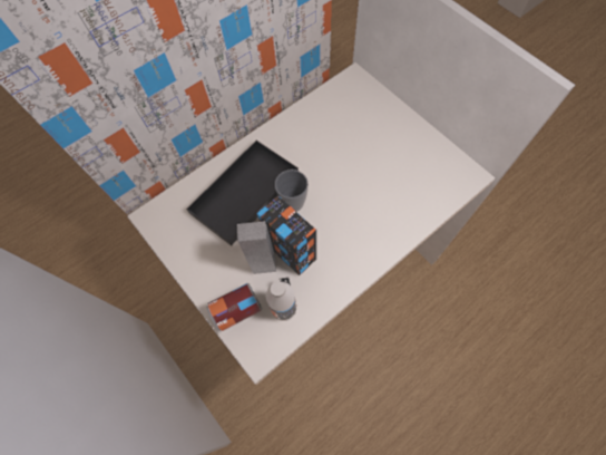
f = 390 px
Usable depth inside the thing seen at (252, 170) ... 2.5 cm
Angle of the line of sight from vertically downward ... 26°
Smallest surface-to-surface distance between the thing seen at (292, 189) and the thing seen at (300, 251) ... 4.2 cm
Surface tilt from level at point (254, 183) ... 0°
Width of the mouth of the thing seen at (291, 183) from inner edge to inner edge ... 7.6 cm
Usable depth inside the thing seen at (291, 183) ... 9.1 cm
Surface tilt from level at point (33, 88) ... 90°
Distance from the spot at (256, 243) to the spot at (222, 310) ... 18.0 cm
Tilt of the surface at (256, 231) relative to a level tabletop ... 0°
